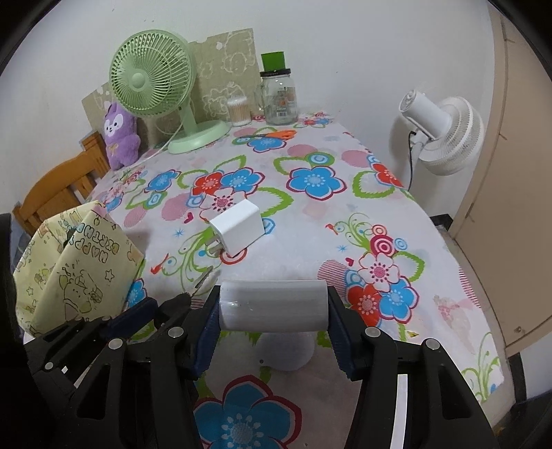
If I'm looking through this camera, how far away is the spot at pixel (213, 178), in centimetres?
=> The depth is 33.4 cm.
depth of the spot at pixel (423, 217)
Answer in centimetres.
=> That's 21.4 cm.
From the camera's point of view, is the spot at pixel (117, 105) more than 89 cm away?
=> no
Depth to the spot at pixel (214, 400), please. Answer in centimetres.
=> Depth: 12.3 cm.
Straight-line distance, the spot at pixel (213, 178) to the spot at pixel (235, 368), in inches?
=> Approximately 11.3 in.
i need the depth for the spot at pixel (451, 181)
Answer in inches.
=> Somewhere near 31.4 in.
